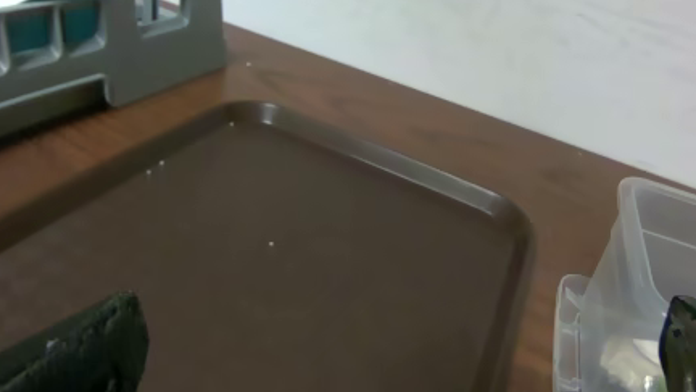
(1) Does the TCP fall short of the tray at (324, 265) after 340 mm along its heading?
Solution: no
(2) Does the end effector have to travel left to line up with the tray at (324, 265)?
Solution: yes
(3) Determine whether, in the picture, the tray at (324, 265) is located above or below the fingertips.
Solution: above
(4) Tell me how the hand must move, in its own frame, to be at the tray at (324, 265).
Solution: left by 49 mm, down by 143 mm, forward by 211 mm
